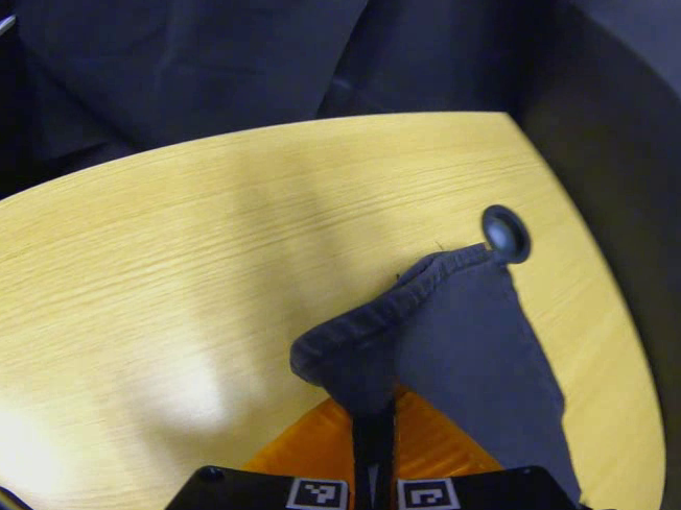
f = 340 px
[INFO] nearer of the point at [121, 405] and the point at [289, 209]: the point at [121, 405]
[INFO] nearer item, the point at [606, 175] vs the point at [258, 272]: the point at [258, 272]
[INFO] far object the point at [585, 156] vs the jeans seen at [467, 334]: the point at [585, 156]
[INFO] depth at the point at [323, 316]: 7 inches
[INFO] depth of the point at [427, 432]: 4 inches
